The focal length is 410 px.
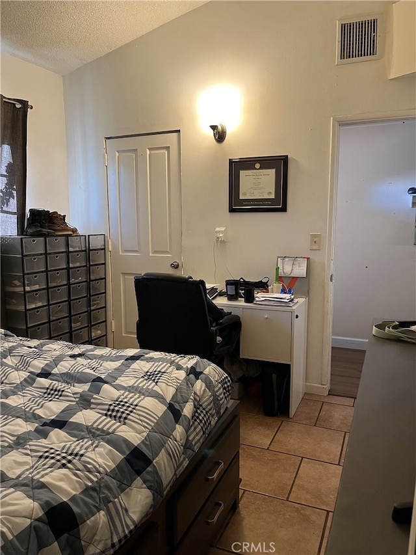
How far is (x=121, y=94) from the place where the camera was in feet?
11.4

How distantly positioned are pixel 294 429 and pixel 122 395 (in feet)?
5.52

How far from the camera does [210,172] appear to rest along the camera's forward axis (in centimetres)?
328

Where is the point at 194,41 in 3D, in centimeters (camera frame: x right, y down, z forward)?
(-11, -182, 318)

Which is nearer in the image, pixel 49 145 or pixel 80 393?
pixel 80 393

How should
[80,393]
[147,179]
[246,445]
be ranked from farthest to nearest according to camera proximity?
[147,179] → [246,445] → [80,393]

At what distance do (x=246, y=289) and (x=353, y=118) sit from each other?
4.56ft

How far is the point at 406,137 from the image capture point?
3867mm

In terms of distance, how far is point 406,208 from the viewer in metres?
3.94

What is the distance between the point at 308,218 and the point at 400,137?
1.63 metres

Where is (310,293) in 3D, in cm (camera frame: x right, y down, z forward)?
(78, 12, 311)

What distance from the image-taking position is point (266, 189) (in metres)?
3.12

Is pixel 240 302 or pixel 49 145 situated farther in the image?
pixel 49 145

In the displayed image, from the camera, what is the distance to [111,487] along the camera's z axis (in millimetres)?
1022

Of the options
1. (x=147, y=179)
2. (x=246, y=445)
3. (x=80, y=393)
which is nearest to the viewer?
(x=80, y=393)

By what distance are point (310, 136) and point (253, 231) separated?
80cm

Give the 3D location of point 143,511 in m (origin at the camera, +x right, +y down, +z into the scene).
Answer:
(-0.17, 0.62, 1.08)

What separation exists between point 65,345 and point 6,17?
2337 millimetres

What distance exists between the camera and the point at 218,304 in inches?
114

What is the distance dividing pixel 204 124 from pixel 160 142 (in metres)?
0.42

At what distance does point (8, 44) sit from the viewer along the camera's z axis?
3.00m

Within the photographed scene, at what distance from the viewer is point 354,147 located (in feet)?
13.3

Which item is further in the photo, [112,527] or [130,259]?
[130,259]
